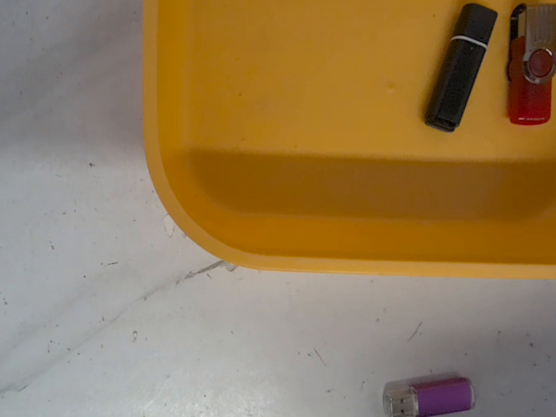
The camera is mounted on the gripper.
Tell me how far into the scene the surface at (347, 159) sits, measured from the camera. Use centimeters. 23.5 cm
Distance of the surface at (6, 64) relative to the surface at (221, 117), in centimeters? 11.3 cm
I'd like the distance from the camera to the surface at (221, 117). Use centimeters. 22.1 cm
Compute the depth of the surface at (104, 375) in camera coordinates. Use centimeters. 21.1 cm
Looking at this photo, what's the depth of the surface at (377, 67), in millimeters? 238 mm
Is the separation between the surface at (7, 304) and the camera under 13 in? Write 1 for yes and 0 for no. 1
